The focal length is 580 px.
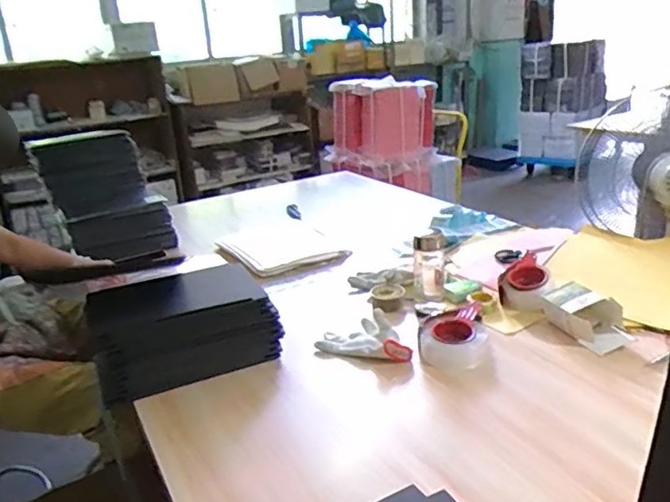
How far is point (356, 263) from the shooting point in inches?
63.03

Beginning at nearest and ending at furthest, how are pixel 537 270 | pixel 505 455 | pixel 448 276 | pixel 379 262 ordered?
pixel 505 455
pixel 537 270
pixel 448 276
pixel 379 262

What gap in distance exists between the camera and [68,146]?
1.772 m

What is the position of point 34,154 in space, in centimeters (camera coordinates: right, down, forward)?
(-94.8, -30.5, 184.3)

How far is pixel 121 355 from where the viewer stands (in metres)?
1.036

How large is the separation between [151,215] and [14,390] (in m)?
0.686

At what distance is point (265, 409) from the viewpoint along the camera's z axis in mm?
1025

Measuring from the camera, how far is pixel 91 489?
1356 millimetres

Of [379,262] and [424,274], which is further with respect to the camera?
[379,262]

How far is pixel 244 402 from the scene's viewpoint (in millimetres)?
1047

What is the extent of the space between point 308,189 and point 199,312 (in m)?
1.812

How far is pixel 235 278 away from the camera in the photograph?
1.185m

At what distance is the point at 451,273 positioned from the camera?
144.5 cm

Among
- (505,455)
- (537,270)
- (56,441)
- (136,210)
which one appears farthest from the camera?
(56,441)

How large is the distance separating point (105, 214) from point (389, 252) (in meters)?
0.850

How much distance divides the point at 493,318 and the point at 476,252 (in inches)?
13.45

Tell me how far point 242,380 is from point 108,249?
91.0 centimetres

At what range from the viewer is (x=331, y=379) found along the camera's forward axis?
1088 millimetres

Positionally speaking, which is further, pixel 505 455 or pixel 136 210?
pixel 136 210

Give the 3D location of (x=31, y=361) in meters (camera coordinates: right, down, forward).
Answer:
(-0.710, 0.257, 1.366)

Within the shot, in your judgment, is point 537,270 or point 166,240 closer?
point 537,270

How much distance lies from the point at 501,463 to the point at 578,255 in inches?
28.31

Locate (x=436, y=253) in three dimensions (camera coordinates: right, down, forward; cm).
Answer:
(22.1, 0.6, 126.8)
